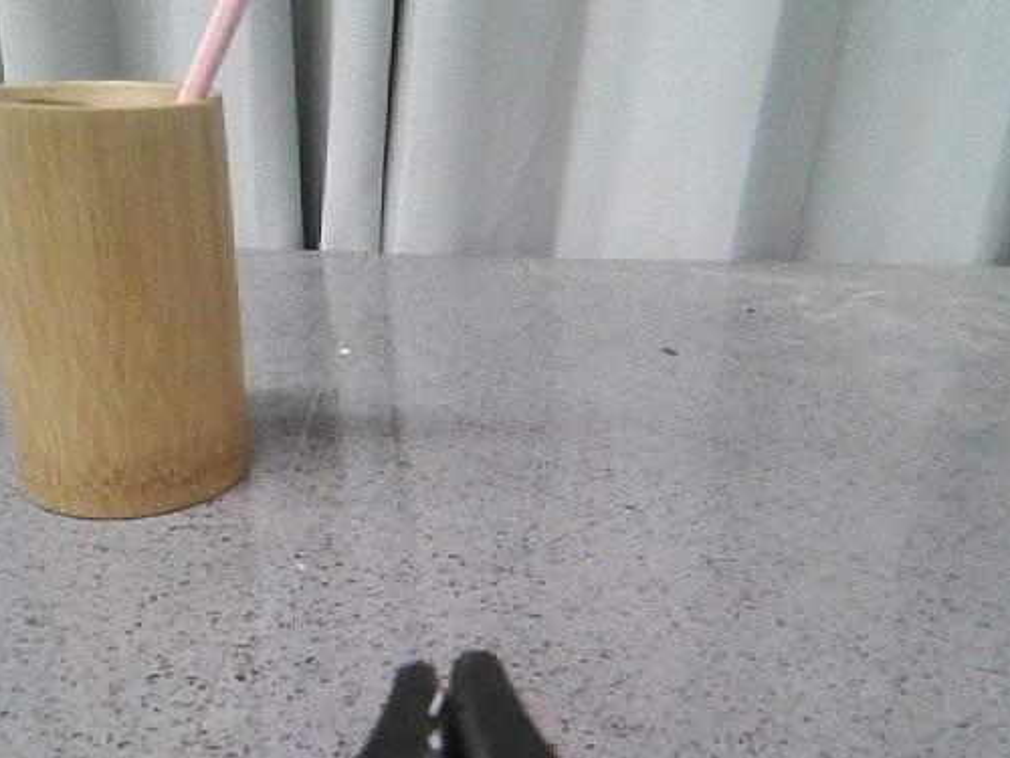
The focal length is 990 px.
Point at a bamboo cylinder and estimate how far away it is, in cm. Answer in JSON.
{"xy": [91, 180], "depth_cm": 28.0}
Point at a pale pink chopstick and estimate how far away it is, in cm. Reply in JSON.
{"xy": [203, 71], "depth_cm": 29.5}
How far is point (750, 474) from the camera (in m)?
0.370
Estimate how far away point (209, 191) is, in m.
0.303
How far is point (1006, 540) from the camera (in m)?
0.330
